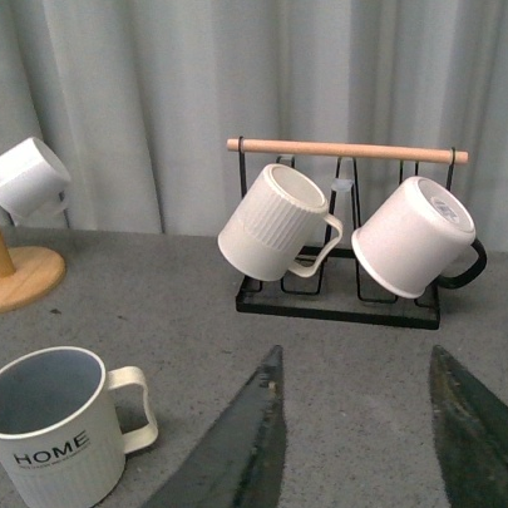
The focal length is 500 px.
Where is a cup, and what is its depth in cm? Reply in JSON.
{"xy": [50, 429], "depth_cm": 30.6}
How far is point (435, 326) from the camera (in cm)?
53.5
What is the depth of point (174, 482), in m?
0.06
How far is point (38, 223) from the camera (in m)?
0.73
